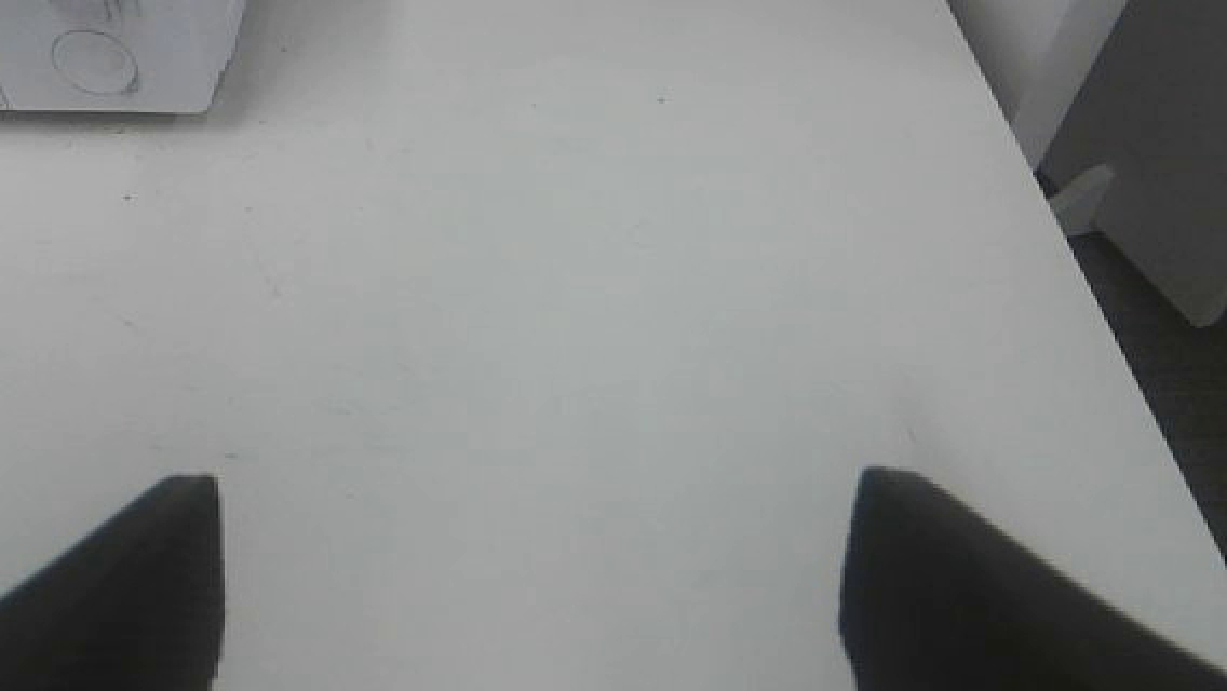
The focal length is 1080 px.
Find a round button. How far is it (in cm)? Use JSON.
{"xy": [91, 61], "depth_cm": 48.8}
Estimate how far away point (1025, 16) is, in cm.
59.1
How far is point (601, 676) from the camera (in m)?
0.36
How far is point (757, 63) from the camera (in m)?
0.59
